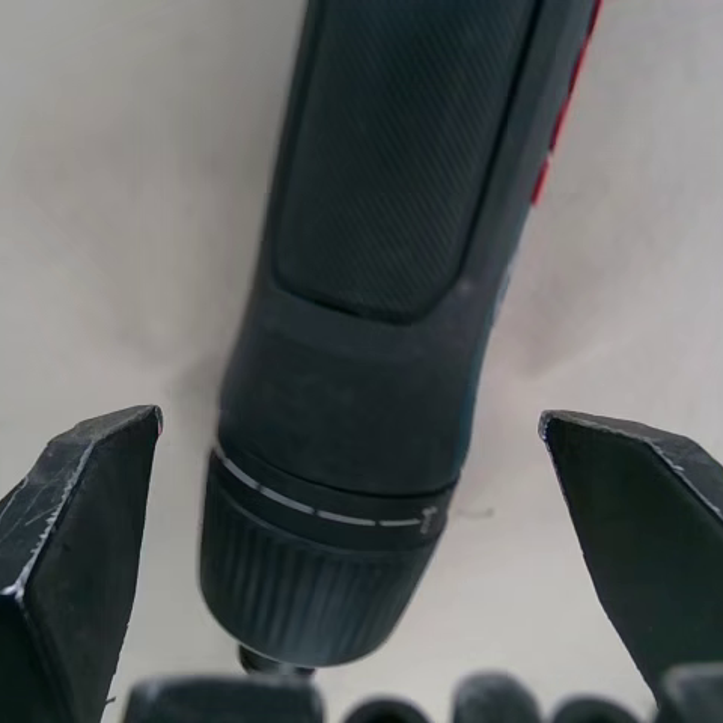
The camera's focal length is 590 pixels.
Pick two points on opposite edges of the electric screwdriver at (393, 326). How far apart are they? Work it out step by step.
True size: about 3.3 cm
Edge pixels: (250, 295), (483, 347)
Size in the image = sqrt((483 - 250)^2 + (347 - 295)^2) = 239 px
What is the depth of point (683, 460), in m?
0.072
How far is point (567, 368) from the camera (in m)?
0.100
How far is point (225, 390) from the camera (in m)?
0.089
